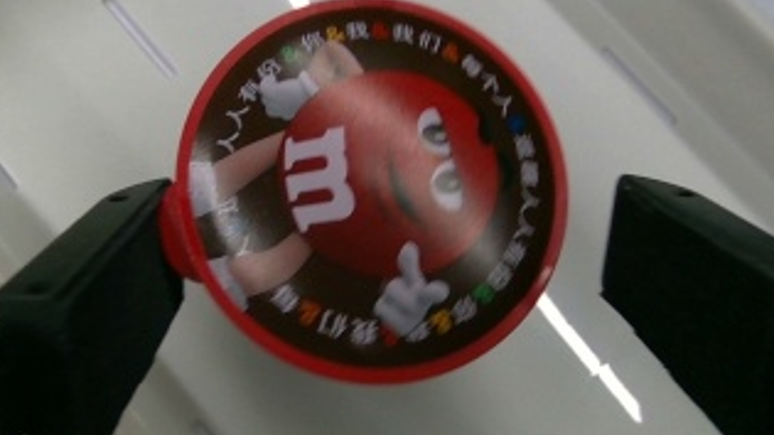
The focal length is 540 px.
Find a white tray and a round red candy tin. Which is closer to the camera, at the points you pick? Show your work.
White tray: at (6, 111), depth: about 15.5 cm
Round red candy tin: at (364, 210), depth: about 8.7 cm
Depths: 8.7 < 15.5
Answer: round red candy tin
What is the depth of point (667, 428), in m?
0.161
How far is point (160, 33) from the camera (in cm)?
16.7
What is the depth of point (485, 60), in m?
0.093
